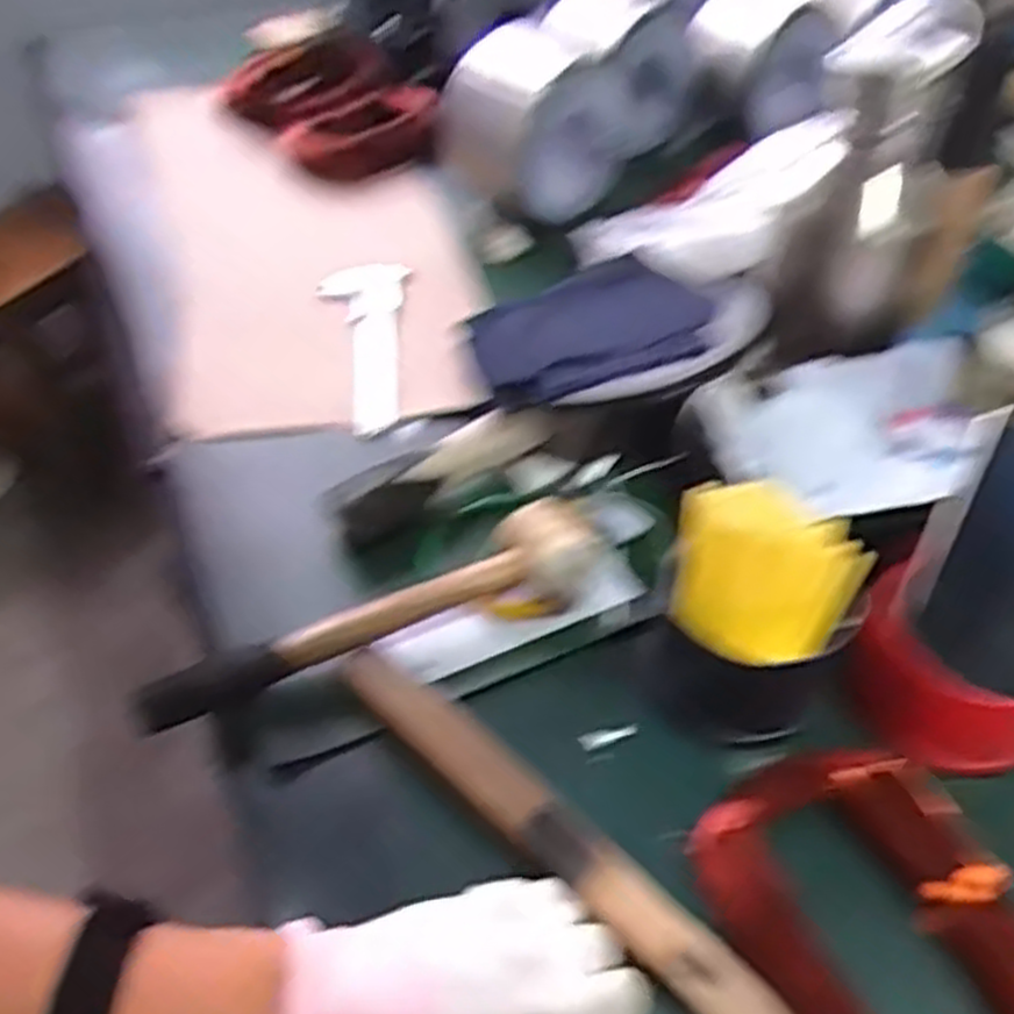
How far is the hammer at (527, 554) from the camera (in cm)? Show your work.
Opposite edges: (150, 733), (592, 522)
True span across the view: about 27.1 cm
Span in the image = sqrt((592 - 150)^2 + (733 - 522)^2) = 490 px
Focal length: about 920 px
Distance from the camera = focal length * true span / span in the image = 920 * 27.1 / 490 = 50.9 cm
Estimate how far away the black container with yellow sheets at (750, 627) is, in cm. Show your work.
Opposite edges: (788, 491), (722, 740)
True span across the view: about 13.9 cm
Span in the image = sqrt((788 - 722)^2 + (740 - 491)^2) = 258 px
Distance from the camera = focal length * true span / span in the image = 920 * 13.9 / 258 = 49.6 cm
